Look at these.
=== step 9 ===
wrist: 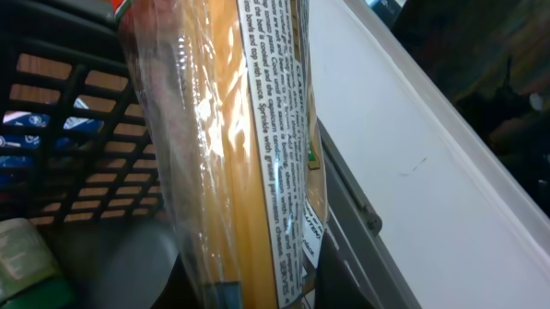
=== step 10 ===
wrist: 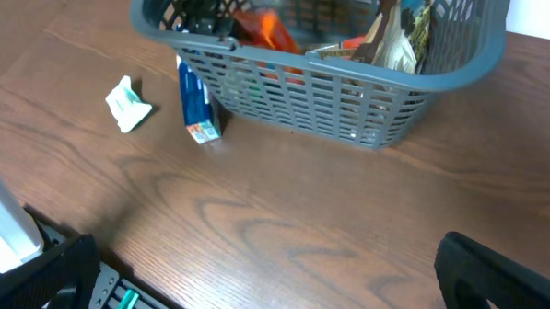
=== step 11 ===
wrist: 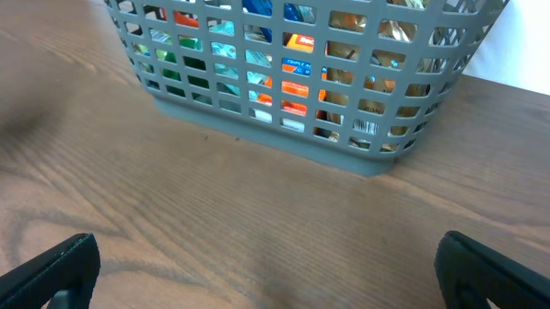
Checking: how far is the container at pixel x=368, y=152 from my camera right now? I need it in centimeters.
30.2
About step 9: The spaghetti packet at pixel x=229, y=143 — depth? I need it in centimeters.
6.2
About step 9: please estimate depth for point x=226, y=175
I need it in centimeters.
6.3
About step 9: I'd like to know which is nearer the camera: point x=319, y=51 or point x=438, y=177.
point x=438, y=177
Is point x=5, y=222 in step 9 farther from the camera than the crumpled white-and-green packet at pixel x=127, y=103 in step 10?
no
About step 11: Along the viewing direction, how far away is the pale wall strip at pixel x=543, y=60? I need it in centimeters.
47.2
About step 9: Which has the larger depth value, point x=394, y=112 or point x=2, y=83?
point x=394, y=112
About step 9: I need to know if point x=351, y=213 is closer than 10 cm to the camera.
no
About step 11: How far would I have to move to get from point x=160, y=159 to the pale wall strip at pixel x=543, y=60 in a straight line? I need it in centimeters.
59.1
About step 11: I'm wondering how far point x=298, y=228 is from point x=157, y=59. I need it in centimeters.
23.5
